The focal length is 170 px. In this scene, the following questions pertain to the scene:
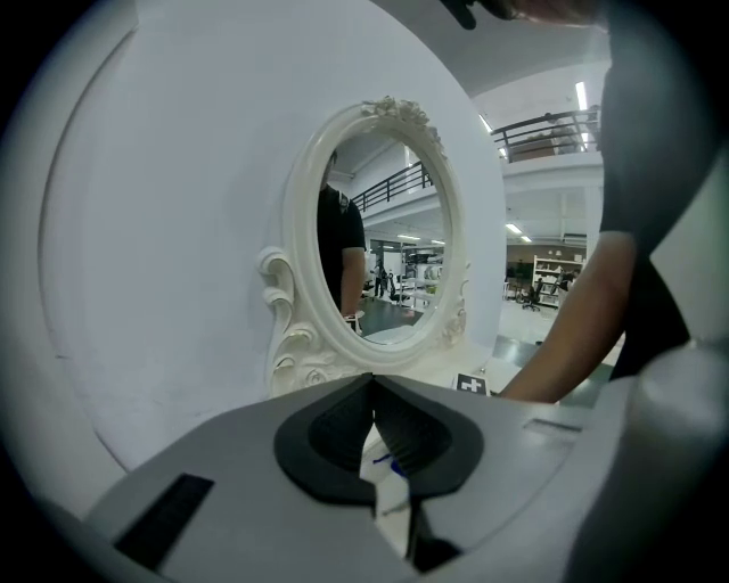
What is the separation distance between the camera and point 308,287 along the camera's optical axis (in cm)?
27.6

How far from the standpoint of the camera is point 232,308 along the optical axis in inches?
10.09

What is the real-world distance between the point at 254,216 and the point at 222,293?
143 mm

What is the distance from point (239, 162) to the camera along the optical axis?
0.713 ft

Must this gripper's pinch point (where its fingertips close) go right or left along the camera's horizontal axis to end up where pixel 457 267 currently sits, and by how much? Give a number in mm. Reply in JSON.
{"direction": "right", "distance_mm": 302}

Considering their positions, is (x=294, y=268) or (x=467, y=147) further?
(x=467, y=147)

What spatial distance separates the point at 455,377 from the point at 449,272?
1.229 feet

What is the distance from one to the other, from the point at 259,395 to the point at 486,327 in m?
1.080

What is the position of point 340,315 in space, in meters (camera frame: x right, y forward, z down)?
(-0.051, 0.320, 0.046)

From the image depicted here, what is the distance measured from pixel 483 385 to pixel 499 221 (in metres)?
1.021

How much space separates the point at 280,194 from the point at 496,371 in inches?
34.80

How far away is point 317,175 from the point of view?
25.5cm

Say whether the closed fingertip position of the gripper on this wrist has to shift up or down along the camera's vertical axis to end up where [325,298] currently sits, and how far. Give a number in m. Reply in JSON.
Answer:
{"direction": "up", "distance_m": 0.041}

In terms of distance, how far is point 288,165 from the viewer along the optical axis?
26.1 cm

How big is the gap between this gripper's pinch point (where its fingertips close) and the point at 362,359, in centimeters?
27.2

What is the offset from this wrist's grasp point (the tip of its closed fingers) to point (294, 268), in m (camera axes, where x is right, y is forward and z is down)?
(-0.123, 0.150, -0.091)

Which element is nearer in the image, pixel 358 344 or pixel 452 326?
pixel 358 344

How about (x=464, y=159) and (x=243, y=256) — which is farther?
(x=464, y=159)

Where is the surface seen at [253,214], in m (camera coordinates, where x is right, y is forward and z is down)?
(-0.196, 0.251, -0.134)

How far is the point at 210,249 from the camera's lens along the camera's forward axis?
8.79 inches

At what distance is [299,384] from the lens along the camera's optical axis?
11.52 inches

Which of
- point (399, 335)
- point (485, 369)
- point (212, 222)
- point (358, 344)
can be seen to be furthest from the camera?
point (485, 369)

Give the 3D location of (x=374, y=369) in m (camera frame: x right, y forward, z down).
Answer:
(0.018, 0.399, 0.191)

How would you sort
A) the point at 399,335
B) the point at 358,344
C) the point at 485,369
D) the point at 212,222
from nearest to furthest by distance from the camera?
the point at 212,222, the point at 358,344, the point at 399,335, the point at 485,369

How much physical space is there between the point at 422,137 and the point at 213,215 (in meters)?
0.542

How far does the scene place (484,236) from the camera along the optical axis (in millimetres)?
699

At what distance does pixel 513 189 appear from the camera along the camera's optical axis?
6.646ft
